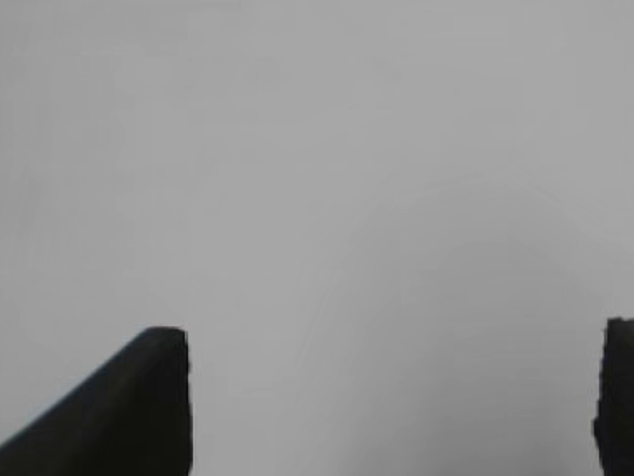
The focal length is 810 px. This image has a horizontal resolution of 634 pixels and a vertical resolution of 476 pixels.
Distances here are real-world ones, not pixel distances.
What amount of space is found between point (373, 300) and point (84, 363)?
0.13 metres

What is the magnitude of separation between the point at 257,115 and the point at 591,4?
0.22 m

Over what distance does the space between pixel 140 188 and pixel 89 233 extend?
34 mm

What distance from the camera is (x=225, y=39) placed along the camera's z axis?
0.49 metres

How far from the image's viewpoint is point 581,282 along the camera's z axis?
1.248 feet

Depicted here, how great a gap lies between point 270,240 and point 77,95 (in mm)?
150

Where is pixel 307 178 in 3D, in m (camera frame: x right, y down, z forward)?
(-0.005, -0.031, 0.426)

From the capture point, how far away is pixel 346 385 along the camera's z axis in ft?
1.19

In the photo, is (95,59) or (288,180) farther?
(95,59)

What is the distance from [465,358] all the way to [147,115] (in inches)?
8.71

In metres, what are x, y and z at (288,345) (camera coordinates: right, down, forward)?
(-0.012, 0.049, 0.375)

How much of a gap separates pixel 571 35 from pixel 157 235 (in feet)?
0.87

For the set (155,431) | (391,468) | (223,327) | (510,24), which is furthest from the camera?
(510,24)

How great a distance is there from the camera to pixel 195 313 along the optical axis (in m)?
0.39

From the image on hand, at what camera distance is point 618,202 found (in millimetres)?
404

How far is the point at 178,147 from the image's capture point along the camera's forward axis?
1.458 feet

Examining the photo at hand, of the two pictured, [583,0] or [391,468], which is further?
[583,0]

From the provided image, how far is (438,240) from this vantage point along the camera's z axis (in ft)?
1.31

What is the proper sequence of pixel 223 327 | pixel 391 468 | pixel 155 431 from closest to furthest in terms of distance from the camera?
pixel 155 431
pixel 391 468
pixel 223 327

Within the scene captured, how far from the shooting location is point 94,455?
9.1cm

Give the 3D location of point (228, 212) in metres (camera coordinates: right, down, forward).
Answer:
(-0.044, -0.013, 0.418)

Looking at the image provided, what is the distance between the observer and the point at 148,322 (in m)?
0.39

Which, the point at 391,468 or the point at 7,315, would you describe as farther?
the point at 7,315
